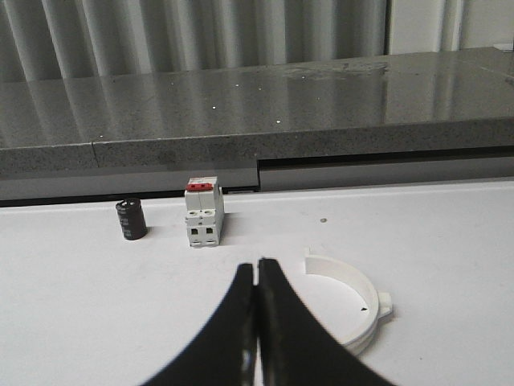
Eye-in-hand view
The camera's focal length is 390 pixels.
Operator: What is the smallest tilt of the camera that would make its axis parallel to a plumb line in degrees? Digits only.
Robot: 63
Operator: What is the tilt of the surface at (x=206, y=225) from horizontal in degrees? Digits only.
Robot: 88
